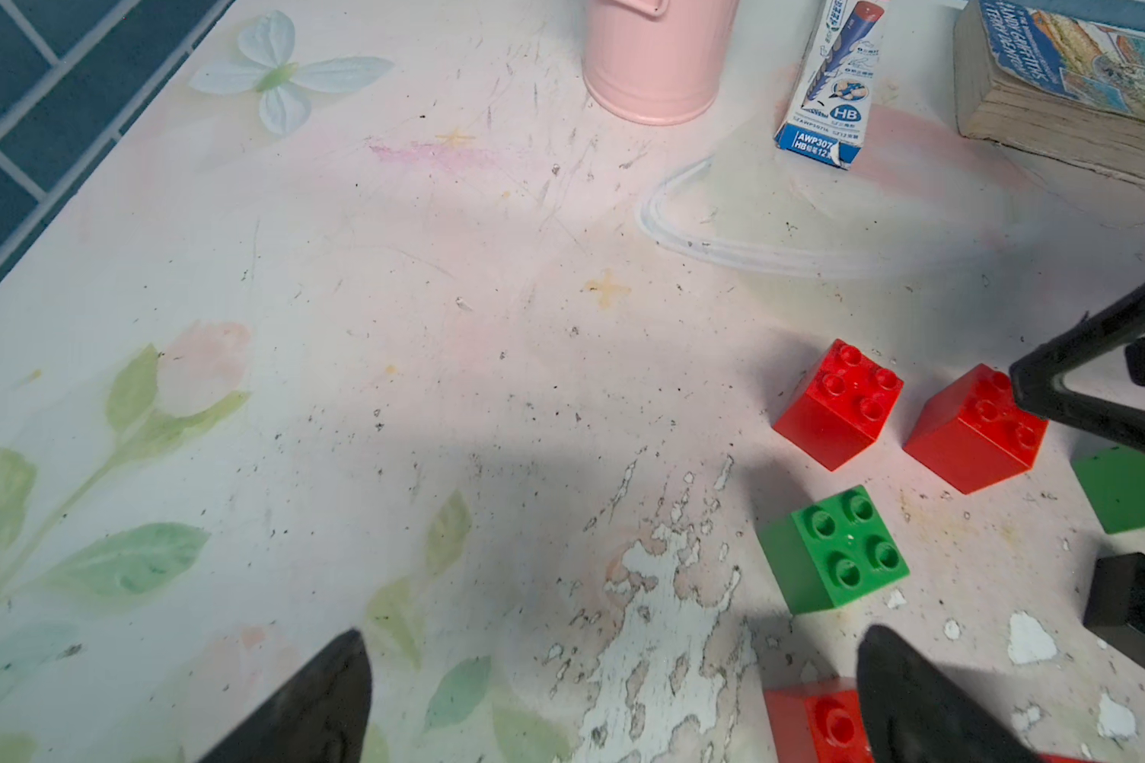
Compute the depth of the green square in camera coordinates. 0.183 m.
Estimate how far from the lens the red brick is. 0.159 m.
From end to end, how long is the green square? 0.045 m.
